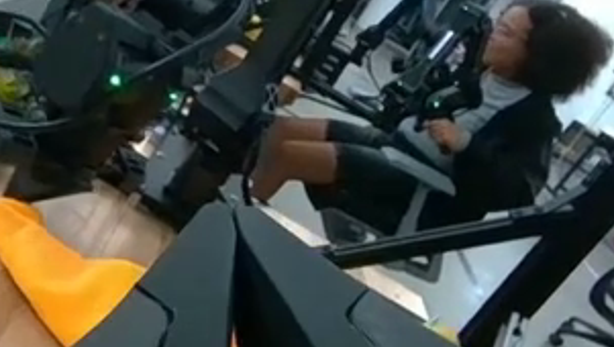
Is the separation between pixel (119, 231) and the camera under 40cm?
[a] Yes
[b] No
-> [b] No
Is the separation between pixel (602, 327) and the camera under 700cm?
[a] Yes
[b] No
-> [a] Yes
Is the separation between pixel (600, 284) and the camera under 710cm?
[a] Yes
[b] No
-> [a] Yes
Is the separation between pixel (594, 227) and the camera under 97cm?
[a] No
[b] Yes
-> [b] Yes
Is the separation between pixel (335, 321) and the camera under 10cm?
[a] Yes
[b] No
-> [a] Yes
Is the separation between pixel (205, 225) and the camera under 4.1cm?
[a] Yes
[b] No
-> [b] No
